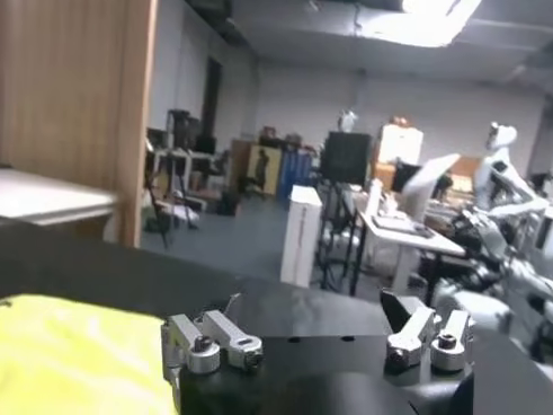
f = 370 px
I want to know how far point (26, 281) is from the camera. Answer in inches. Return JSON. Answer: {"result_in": 22.9}
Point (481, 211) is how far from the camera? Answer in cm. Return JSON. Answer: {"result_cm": 257.6}
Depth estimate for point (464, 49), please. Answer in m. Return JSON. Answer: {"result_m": 6.053}
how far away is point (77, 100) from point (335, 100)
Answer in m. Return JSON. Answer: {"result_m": 6.473}
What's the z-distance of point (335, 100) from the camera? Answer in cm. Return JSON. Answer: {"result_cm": 756.6}
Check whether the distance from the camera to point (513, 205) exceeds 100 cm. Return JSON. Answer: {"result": true}
